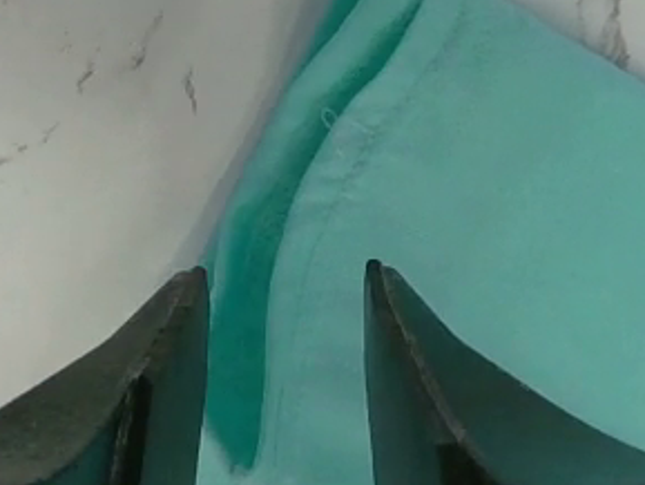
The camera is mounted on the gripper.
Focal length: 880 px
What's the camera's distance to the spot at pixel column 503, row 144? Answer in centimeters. 19.7
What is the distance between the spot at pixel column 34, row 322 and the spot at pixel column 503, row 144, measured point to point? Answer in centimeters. 11.1
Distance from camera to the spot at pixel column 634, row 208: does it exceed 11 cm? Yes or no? Yes.
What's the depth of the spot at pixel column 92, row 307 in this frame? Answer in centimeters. 19.3
